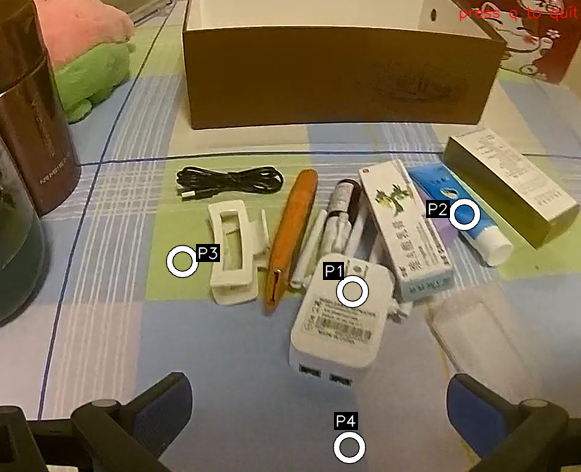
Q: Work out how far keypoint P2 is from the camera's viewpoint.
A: 386 millimeters
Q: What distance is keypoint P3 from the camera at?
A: 364 millimeters
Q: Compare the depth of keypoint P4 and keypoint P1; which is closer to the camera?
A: Keypoint P4
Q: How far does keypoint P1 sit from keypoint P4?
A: 106 millimeters
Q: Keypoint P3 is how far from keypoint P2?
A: 248 millimeters
